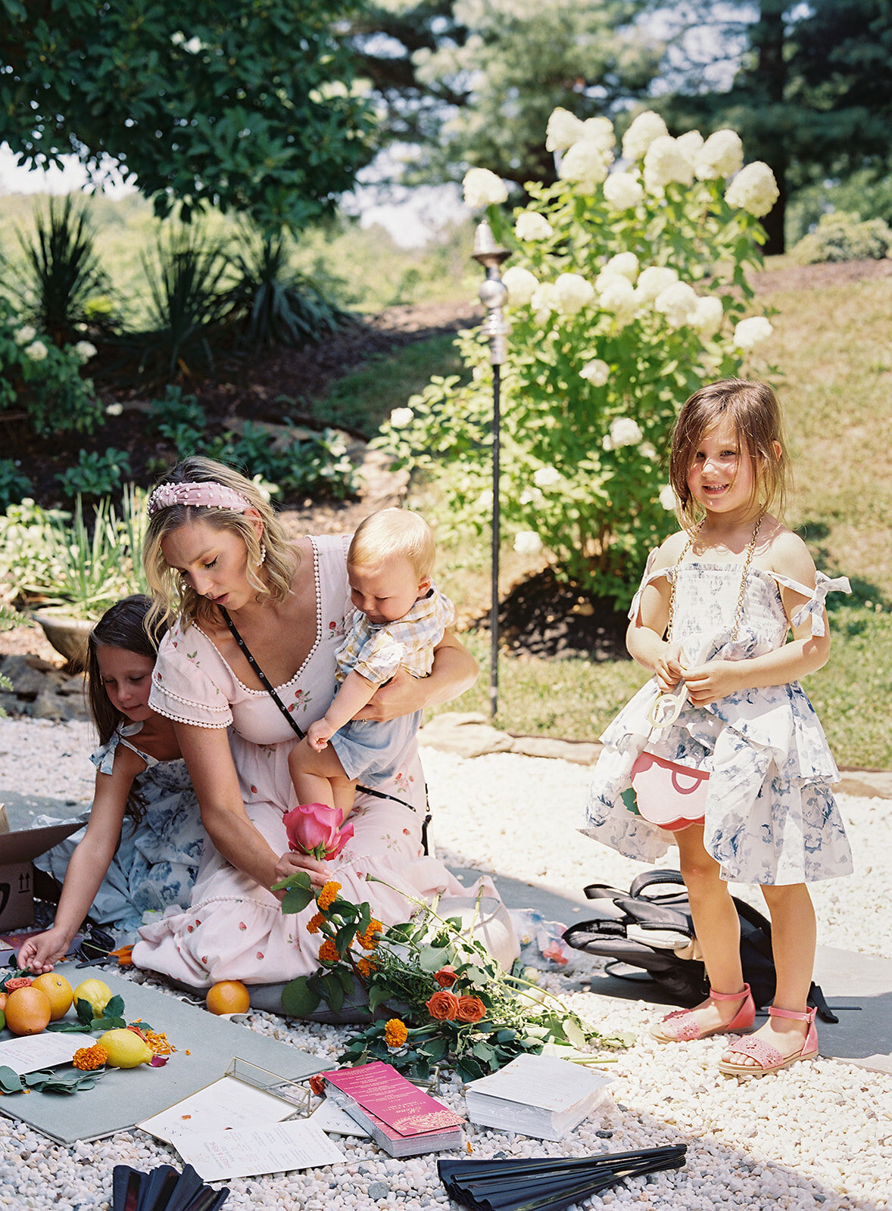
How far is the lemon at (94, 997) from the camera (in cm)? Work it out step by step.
Edges: (76, 987), (107, 1003)
Actual span ≈ 7.0 cm
Span in pixels = √((107 - 76)² + (1003 - 987)²) = 35 px
Focal length ≈ 1060 px
Depth = focal length × actual span / span in pixels = 1060 × 7.0 / 35 = 212.0 cm
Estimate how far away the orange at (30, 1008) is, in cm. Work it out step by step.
Edges: (27, 986), (27, 1035)
Actual span ≈ 9.1 cm
Span in pixels = 1035 - 986 = 49 px
Depth = focal length × actual span / span in pixels = 1060 × 9.1 / 49 = 196.9 cm
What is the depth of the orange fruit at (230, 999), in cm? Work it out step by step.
Edges: (206, 997), (249, 997)
Actual span ≈ 9.2 cm
Span in pixels = 249 - 206 = 43 px
Depth = focal length × actual span / span in pixels = 1060 × 9.2 / 43 = 226.8 cm
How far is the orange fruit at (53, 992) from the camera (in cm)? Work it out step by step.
Edges: (42, 973), (64, 1015)
Actual span ≈ 9.2 cm
Span in pixels = √((64 - 42)² + (1015 - 973)²) = 47 px
Depth = focal length × actual span / span in pixels = 1060 × 9.2 / 47 = 207.5 cm
